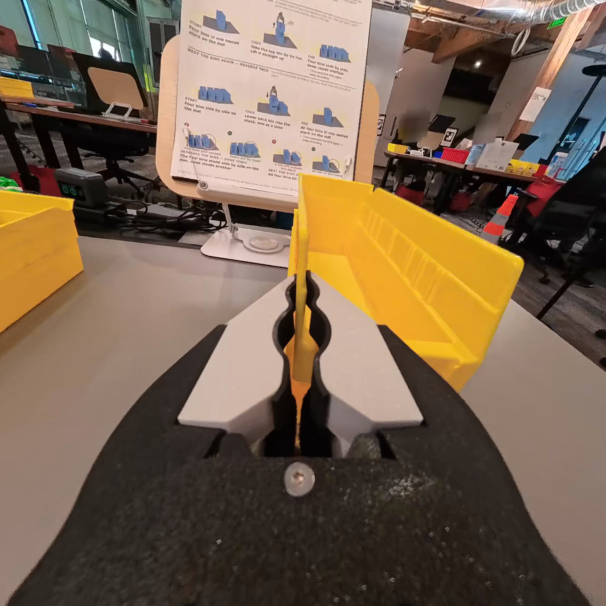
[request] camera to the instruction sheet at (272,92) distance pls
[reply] Around 0.397 meters.
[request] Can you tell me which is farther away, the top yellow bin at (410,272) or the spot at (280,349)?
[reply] Looks like the top yellow bin at (410,272).
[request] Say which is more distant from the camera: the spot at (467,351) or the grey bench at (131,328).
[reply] Farther: the grey bench at (131,328)
